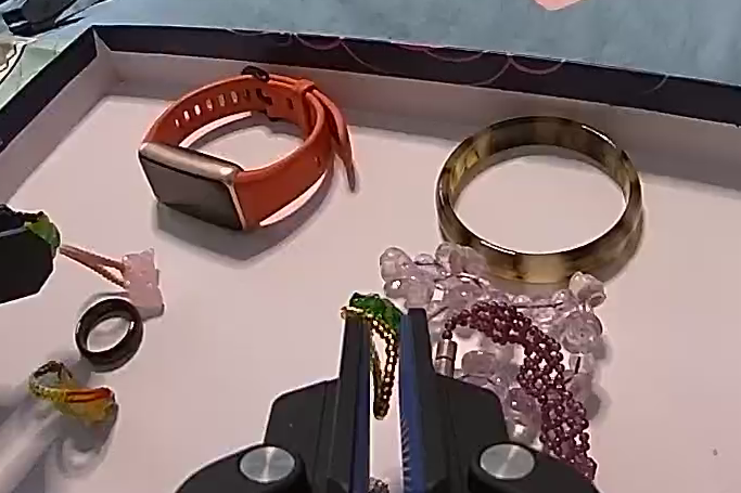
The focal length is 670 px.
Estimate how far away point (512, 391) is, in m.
0.148
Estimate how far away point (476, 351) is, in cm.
15.8
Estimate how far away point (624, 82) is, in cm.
19.4
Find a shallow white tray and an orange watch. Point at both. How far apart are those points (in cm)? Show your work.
Shallow white tray: at (732, 373), depth ≈ 14.6 cm
Orange watch: at (208, 187), depth ≈ 19.9 cm
Difference across the image ≈ 14.8 cm
Depth difference = 19.9 − 14.6 = 5.3 cm
Straight-line distance = √(difference across the image² + depth difference²) = √(14.8² + 5.3²) = 15.7 cm
